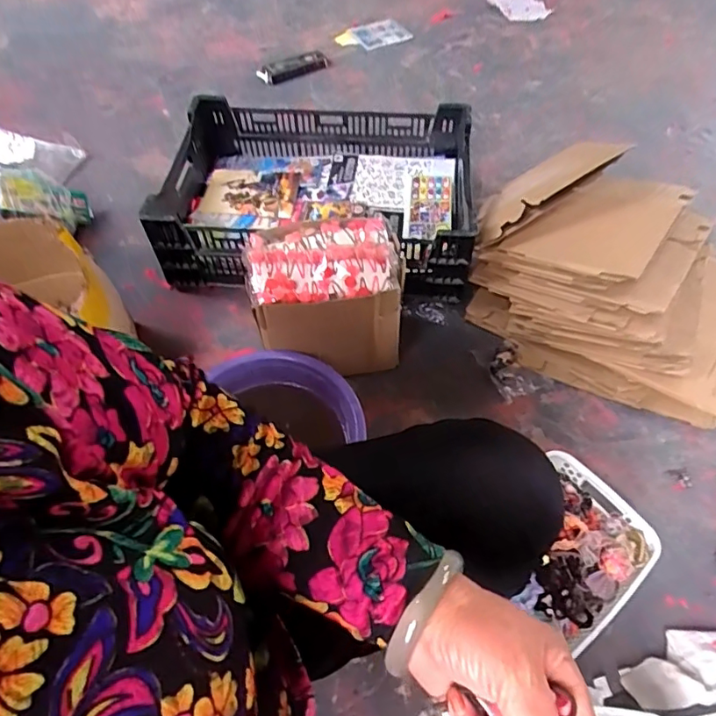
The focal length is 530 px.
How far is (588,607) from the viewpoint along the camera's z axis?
703 mm

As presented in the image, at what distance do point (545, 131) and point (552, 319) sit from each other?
70.7cm

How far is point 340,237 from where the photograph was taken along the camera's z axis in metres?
0.864

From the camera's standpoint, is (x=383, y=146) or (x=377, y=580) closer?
(x=377, y=580)

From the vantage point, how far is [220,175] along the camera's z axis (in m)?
1.223

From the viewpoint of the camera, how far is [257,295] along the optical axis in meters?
0.781

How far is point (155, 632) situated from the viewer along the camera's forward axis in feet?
0.702

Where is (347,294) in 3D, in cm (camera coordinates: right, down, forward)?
(-1.5, -9.4, 79.3)

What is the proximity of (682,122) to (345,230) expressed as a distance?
43.45 inches

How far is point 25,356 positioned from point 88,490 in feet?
0.208

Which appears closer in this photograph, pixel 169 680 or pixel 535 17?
pixel 169 680

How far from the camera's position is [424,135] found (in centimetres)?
116.5

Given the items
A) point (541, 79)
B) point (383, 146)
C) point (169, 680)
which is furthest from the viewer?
point (541, 79)

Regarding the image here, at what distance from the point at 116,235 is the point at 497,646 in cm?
124.8

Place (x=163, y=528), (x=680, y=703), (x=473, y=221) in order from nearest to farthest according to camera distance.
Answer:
(x=163, y=528), (x=680, y=703), (x=473, y=221)

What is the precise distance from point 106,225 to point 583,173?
1.051 m

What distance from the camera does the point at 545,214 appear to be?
919 mm

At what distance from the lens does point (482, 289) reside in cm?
104.9

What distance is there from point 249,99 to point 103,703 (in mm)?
1691

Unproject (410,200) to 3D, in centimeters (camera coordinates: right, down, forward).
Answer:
(11.0, -33.1, 112.0)

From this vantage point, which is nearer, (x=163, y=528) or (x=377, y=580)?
(x=163, y=528)

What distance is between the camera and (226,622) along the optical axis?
0.821 ft

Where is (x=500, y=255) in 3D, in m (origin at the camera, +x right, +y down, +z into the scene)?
(0.252, -0.181, 0.943)
